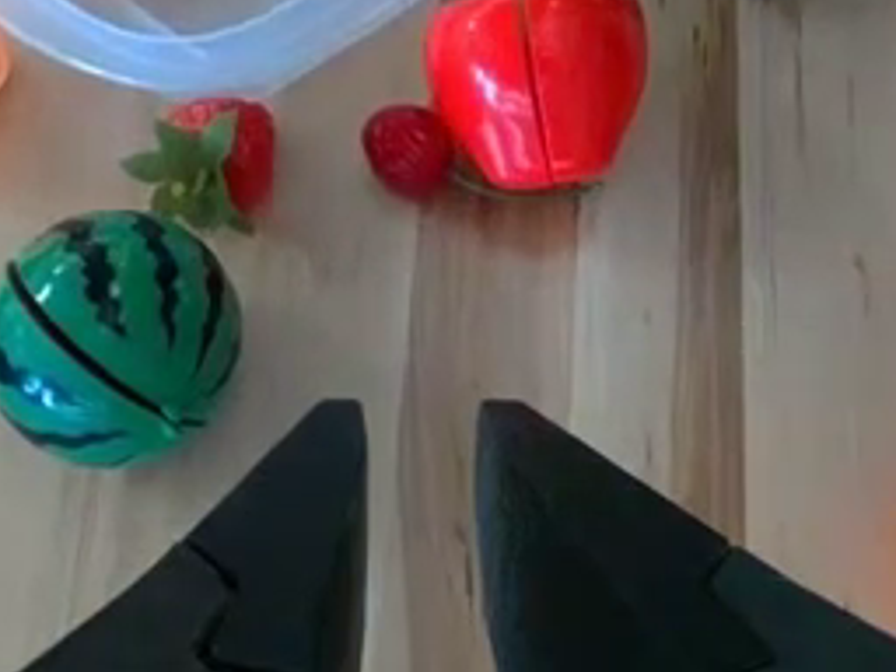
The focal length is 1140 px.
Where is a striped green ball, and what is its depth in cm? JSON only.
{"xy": [113, 316], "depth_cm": 25.1}
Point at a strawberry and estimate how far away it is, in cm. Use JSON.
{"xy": [208, 169], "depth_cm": 30.1}
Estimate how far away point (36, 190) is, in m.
0.329
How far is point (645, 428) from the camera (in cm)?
29.0
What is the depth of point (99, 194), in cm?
32.7
